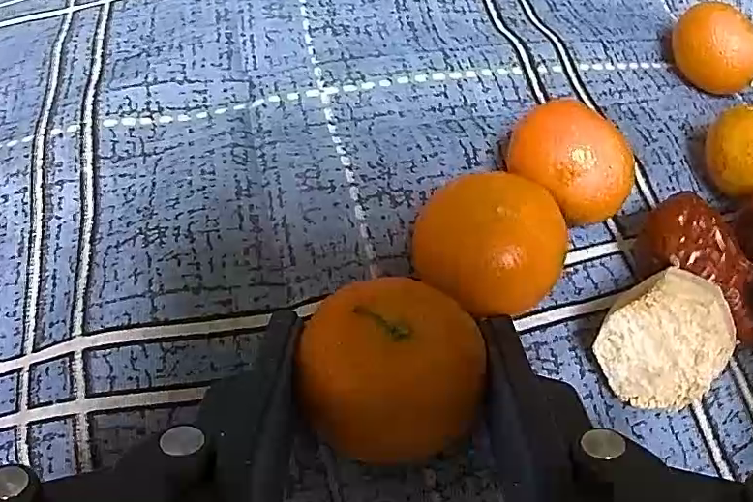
Check whether the width of the orange at 391,369 is under 1 cm. True or false?

false

